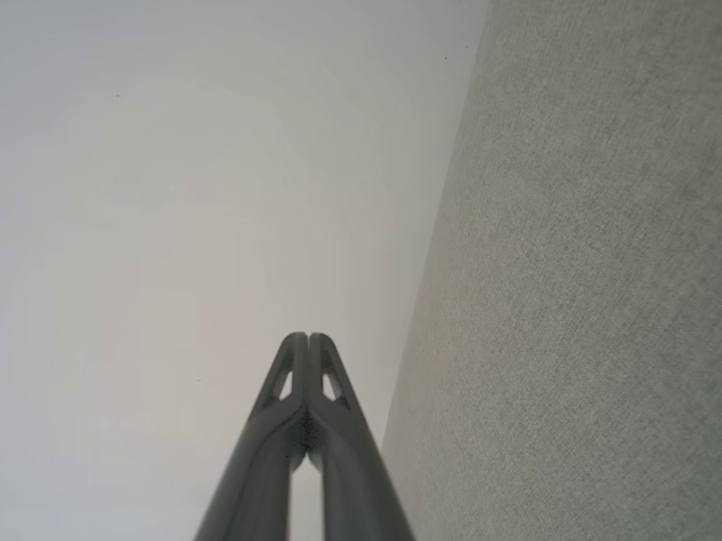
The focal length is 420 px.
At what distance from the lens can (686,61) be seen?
0.149m

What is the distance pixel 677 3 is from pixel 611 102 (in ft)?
0.124

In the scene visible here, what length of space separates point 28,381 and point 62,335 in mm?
105

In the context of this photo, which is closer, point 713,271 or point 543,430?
point 713,271

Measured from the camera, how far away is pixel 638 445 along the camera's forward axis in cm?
16.6

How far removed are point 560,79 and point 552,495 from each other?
0.199 m

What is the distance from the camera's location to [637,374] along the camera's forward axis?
167 mm

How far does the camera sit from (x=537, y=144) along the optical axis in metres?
0.229

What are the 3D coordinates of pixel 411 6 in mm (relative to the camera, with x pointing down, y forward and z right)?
(-309, 500, 58)

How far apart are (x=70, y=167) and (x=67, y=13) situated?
17.1cm

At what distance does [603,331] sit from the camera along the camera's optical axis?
18.4cm

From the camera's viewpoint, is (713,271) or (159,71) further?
(159,71)

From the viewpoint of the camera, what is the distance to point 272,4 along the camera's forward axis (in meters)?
0.468

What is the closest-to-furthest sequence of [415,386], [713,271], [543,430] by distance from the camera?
[713,271]
[543,430]
[415,386]

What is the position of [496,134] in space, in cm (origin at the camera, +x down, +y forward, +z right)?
(-8.5, 27.7, 8.4)

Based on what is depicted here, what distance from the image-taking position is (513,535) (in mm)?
242

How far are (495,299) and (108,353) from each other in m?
0.577

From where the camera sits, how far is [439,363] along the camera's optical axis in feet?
1.152

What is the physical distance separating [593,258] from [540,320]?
4.5 cm

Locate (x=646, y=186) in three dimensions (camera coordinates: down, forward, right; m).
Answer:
(-0.030, 0.165, 0.102)

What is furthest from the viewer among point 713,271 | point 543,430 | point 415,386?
point 415,386

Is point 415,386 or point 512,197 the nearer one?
point 512,197

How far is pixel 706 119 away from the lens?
143mm
